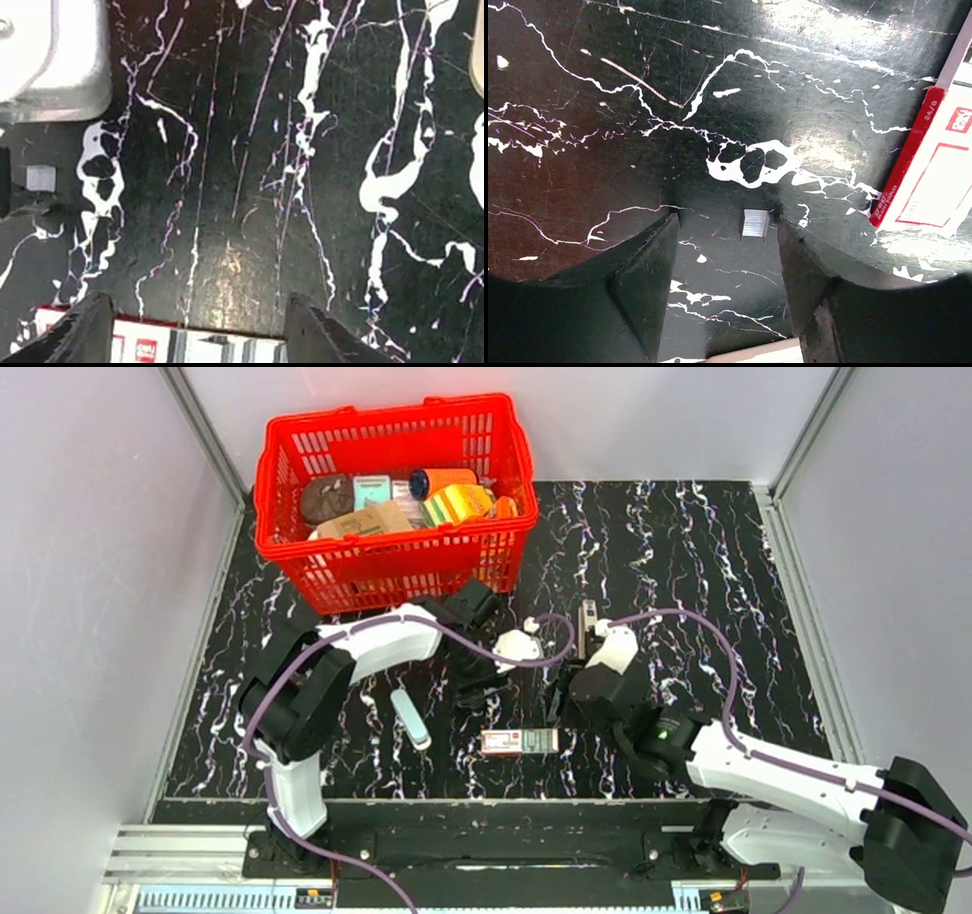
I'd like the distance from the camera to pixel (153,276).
Maybe 27.0 cm.
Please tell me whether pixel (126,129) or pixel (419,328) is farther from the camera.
Farther: pixel (126,129)
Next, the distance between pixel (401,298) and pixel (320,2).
It comes to 12.3 cm.
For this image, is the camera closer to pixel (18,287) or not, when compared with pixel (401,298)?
no
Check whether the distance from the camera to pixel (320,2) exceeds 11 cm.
yes
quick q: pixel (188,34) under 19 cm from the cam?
no
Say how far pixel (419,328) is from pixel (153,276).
That's roughly 11.2 cm.
